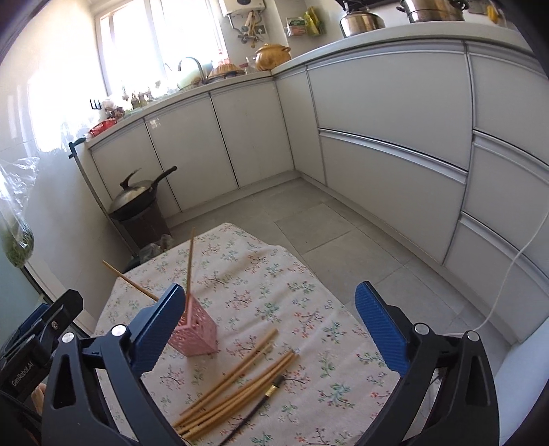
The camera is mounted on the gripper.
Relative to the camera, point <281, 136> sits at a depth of 129.6 centimeters.
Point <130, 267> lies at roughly 92.4 centimeters from the camera.
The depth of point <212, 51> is 126.8 centimeters.
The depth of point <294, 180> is 150.0 centimeters.
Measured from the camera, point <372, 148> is 66.4 centimeters away.
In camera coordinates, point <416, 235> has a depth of 61.5 centimeters.
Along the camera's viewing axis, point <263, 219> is 117.9 centimeters out.
